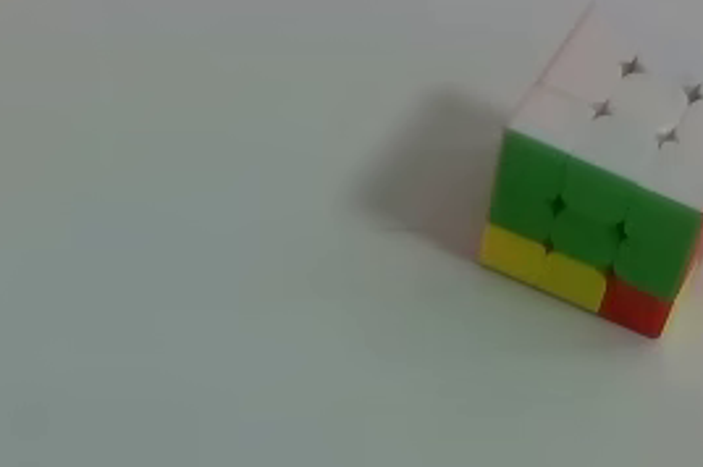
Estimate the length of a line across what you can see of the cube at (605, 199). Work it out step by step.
Actual span: about 6.9 cm
Edge pixels: (564, 297), (670, 51)
Span in pixels = sqrt((670 - 564)^2 + (297 - 51)^2) = 268 px
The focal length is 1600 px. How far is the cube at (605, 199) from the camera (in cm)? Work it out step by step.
Distance from the camera = focal length * actual span / span in pixels = 1600 * 6.9 / 268 = 41.2 cm
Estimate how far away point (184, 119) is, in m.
0.472
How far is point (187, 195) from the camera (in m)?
0.456
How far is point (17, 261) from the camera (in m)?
0.443
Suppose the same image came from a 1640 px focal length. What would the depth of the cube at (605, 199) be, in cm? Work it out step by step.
Distance from the camera = focal length * actual span / span in pixels = 1640 * 6.9 / 268 = 42.2 cm
